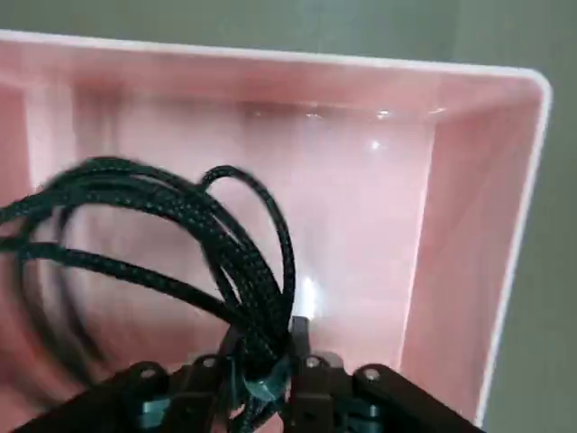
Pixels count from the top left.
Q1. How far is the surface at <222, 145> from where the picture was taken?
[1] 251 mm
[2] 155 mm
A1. [1] 251 mm

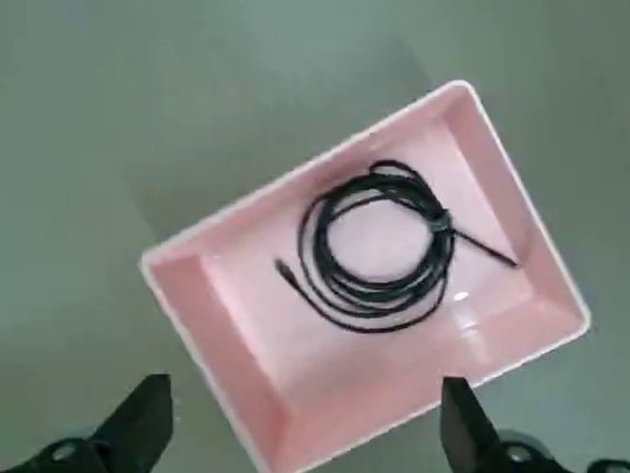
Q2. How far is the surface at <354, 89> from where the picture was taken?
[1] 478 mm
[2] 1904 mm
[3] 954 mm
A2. [1] 478 mm

